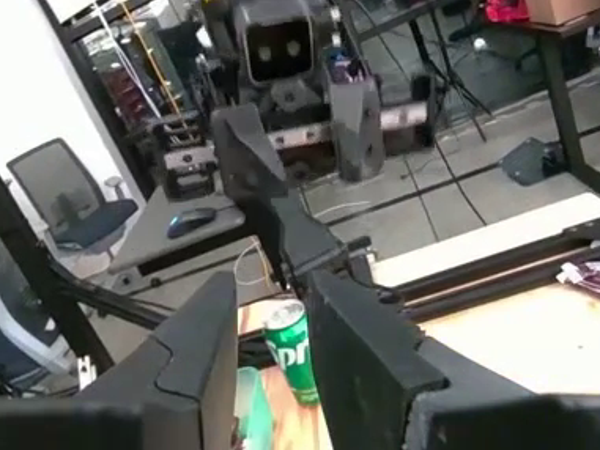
**Please report the distance between the lens and point (399, 438). A rough figure will do. Spell it out.**
seven centimetres

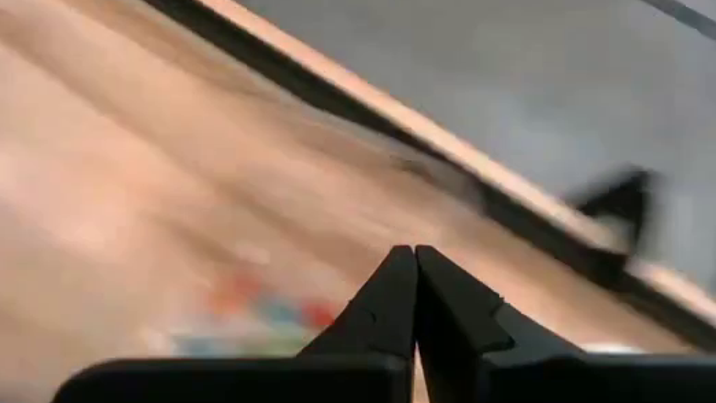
**Please report the distance between the lens and point (50, 41). A rough figure will do. Spell it out.**
thirty-seven centimetres

